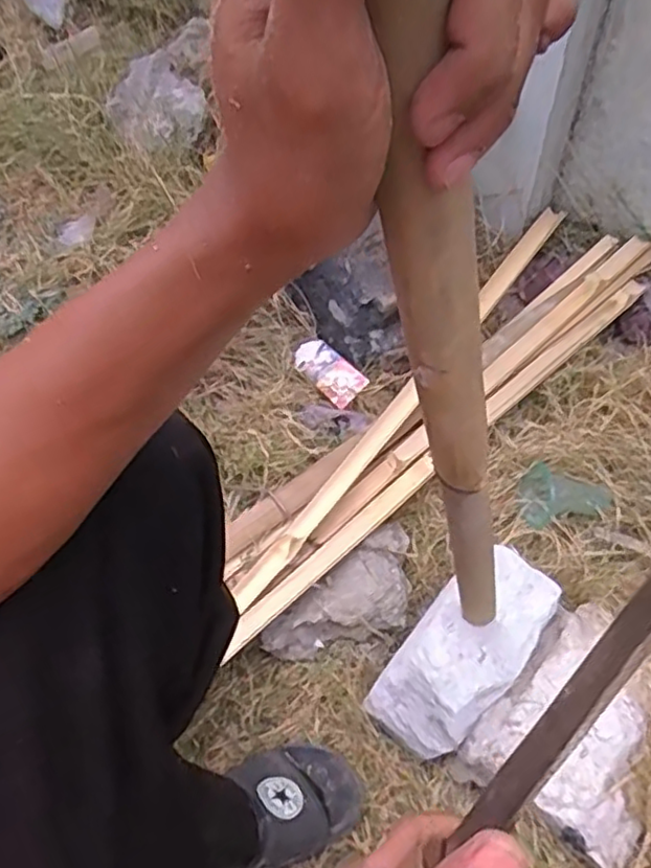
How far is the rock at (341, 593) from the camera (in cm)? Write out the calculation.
Edge pixels: (265, 652), (407, 533)
Real size: about 19.8 cm
Size in the image = sqrt((407 - 265)^2 + (652 - 533)^2) = 185 px
Focal length: about 680 px
Depth = focal length * real size / size in the image = 680 * 19.8 / 185 = 72.8 cm
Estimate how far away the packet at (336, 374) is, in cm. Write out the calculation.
Edge pixels: (301, 344), (356, 397)
Real size: about 9.7 cm
Size in the image = sqrt((356 - 301)^2 + (397 - 344)^2) = 76 px
Depth = focal length * real size / size in the image = 680 * 9.7 / 76 = 86.8 cm
